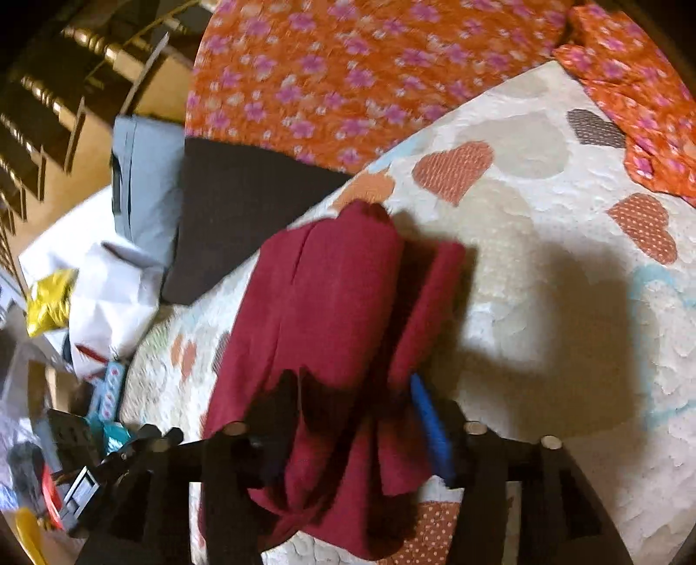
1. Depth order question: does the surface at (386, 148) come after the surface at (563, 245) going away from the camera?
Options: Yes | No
Yes
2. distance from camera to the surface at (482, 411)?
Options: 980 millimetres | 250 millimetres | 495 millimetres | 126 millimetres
126 millimetres
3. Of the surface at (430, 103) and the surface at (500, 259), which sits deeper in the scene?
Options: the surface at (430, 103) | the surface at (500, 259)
the surface at (430, 103)
